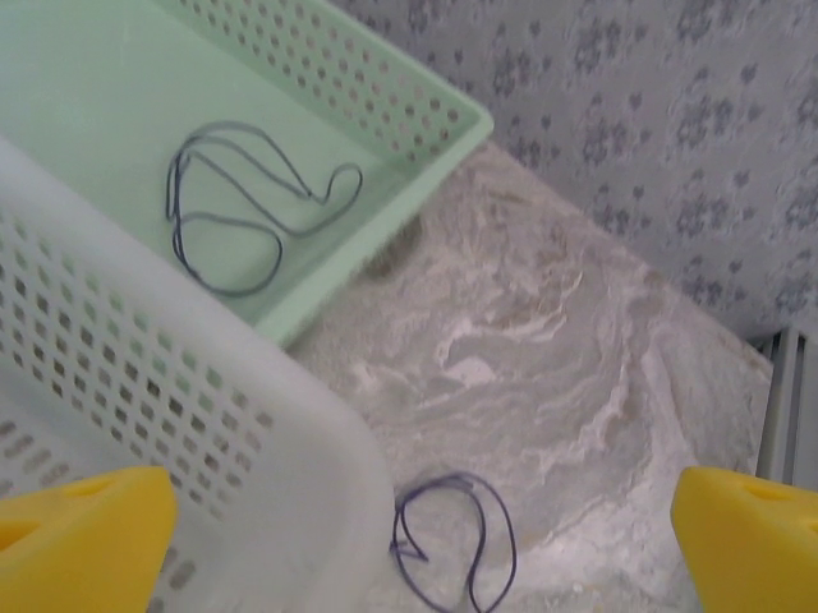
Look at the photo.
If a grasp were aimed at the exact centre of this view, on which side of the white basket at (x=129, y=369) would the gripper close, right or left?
right
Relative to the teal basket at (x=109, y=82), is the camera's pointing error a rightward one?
yes
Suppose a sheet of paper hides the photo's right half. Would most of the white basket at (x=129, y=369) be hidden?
no
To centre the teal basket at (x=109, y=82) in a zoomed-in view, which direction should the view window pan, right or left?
left
